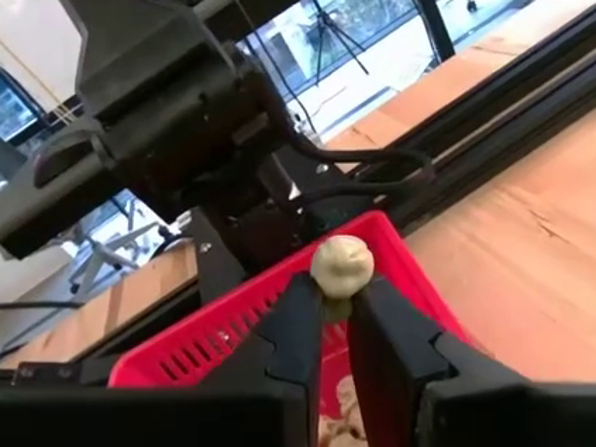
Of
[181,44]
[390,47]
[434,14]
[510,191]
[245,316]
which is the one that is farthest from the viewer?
[390,47]

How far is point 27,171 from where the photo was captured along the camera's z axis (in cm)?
84.1

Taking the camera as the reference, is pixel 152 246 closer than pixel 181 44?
No

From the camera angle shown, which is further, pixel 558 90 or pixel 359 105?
pixel 359 105

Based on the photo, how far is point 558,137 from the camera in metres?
0.270

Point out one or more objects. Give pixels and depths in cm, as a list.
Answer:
- red tray [236,306]: 22.0 cm

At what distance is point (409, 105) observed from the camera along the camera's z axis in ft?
1.336

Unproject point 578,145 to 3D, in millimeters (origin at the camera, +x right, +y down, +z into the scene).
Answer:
(159, -44, 256)

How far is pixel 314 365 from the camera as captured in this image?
6.6cm

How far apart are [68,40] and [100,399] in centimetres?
290.2

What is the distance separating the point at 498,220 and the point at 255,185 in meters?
0.132

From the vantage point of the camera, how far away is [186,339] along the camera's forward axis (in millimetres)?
224

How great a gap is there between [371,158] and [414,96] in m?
0.165

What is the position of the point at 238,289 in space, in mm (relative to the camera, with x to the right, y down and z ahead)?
(-28, 32, 221)

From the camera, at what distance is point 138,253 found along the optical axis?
2.584 m

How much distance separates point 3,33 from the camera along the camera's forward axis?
91.45 inches

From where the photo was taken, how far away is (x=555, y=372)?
17.3 cm

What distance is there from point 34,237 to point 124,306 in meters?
0.342
